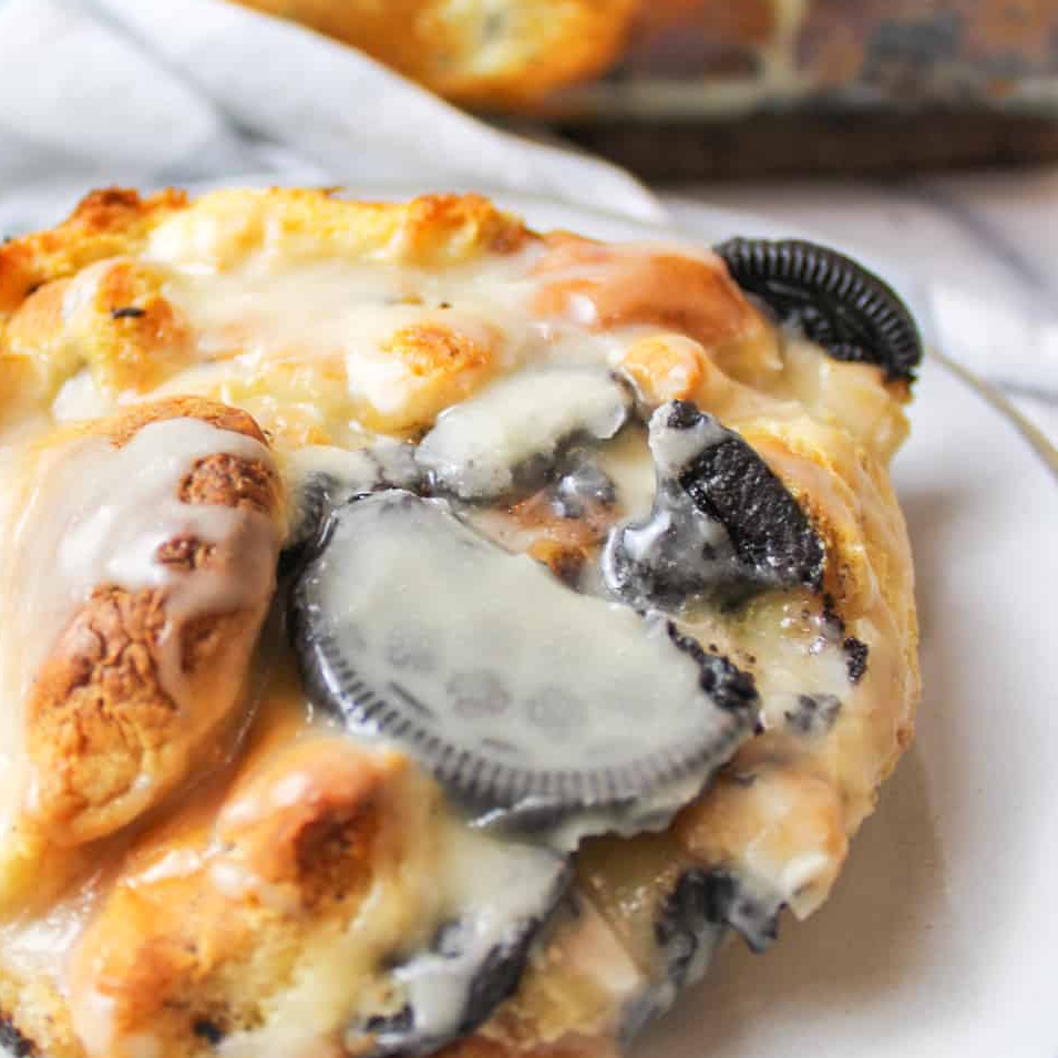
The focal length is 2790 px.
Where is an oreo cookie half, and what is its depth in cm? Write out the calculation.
Location: (511, 670)
Edge pixels: (299, 575), (718, 767)
Apparent span = sqrt((718 - 299)^2 + (767 - 575)^2) = 461 px
Actual span ≈ 4.3 cm
Depth = focal length * actual span / apparent span = 2790 * 4.3 / 461 = 26.0 cm
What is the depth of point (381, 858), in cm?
24.9
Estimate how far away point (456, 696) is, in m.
0.259
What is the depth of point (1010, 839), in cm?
27.8
